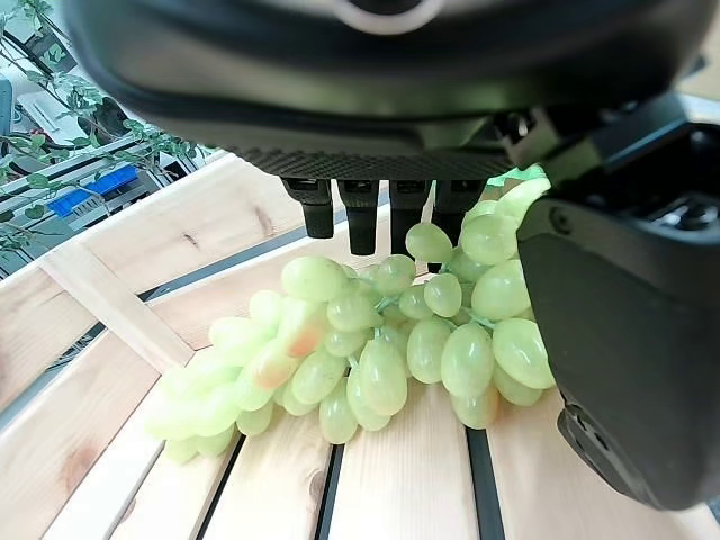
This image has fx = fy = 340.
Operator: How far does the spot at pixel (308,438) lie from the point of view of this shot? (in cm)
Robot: It's 18.9 cm away.
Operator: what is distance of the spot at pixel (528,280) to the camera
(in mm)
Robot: Depth: 70 mm.
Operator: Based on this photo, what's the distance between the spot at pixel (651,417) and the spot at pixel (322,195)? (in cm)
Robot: Around 10.9 cm.
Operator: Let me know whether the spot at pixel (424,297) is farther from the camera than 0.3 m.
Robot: No
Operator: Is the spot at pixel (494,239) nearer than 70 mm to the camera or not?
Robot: No
